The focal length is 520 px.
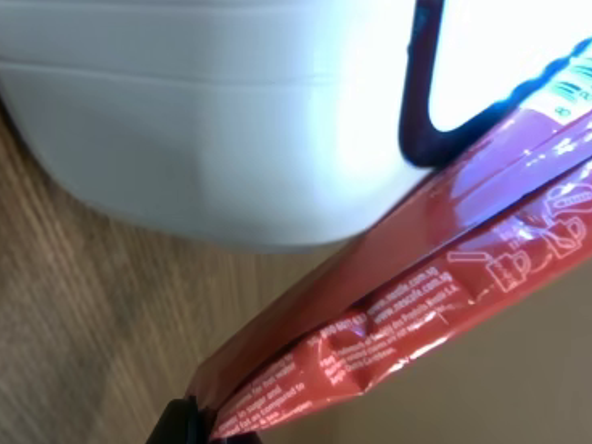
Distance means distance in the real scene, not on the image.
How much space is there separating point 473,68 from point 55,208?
8.2 cm

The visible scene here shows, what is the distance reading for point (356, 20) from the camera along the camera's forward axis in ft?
0.189

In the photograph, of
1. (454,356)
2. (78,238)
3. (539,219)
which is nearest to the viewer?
(539,219)

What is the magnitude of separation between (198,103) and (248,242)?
2.4cm

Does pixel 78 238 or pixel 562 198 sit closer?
pixel 562 198

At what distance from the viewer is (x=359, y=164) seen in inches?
2.88

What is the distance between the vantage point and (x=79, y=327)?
0.124 m

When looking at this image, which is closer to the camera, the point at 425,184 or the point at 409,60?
the point at 409,60

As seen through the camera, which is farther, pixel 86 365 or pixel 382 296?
pixel 86 365

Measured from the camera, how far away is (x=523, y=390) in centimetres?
34.1

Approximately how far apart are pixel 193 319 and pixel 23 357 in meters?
0.073

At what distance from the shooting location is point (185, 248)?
0.519ft

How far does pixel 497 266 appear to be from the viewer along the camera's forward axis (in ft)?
0.263

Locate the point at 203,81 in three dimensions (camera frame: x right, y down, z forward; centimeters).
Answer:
(-1.1, -1.7, 6.1)

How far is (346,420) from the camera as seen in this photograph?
0.511 m

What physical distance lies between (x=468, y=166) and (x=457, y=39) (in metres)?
0.024

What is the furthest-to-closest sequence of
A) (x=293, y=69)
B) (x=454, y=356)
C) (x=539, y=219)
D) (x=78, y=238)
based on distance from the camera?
(x=454, y=356) → (x=78, y=238) → (x=539, y=219) → (x=293, y=69)

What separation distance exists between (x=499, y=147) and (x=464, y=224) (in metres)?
0.018

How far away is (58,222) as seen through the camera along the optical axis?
4.19 inches

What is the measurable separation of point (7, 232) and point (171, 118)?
5.1 centimetres

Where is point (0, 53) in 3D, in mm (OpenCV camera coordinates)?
(-45, -26, 74)

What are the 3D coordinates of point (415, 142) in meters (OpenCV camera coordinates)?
(0.017, -0.012, 0.082)

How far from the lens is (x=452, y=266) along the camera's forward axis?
8.2cm
